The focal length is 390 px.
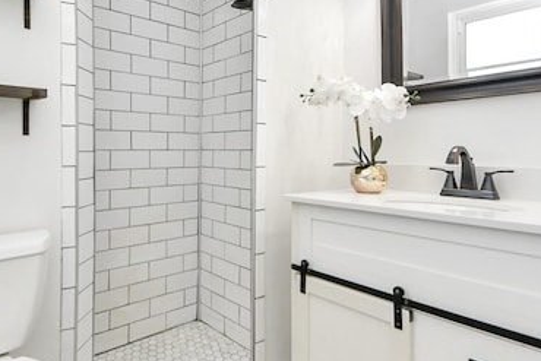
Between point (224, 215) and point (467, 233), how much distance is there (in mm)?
1568

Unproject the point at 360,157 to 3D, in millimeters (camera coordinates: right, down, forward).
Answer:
(331, -84, 1652)

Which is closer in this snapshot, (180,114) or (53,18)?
(53,18)

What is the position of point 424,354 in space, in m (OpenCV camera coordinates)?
(0.41, 0.48, 1.15)

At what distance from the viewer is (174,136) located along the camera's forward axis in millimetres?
2479

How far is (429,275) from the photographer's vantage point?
115 cm

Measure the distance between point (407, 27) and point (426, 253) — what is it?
3.64ft

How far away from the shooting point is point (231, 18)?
241 centimetres

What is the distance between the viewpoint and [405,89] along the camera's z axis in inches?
67.3

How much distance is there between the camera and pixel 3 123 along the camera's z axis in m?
1.30

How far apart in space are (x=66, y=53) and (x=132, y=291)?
141 cm

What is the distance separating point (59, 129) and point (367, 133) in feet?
4.44

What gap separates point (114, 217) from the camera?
7.11ft

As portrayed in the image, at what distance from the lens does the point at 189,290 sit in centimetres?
256

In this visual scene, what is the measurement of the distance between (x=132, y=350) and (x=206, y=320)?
56 centimetres

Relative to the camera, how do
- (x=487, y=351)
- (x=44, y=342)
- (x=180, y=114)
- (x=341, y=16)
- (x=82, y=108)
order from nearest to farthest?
(x=487, y=351) < (x=44, y=342) < (x=82, y=108) < (x=341, y=16) < (x=180, y=114)

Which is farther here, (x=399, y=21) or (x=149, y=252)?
(x=149, y=252)

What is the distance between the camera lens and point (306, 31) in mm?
1867

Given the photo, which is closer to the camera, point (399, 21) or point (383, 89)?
point (383, 89)

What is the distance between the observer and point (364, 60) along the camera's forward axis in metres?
1.99

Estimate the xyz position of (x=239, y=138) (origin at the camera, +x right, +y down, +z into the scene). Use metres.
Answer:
(-0.20, -0.24, 2.35)

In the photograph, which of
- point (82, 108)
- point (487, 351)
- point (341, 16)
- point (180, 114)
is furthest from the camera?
point (180, 114)

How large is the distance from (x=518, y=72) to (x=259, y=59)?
0.88m
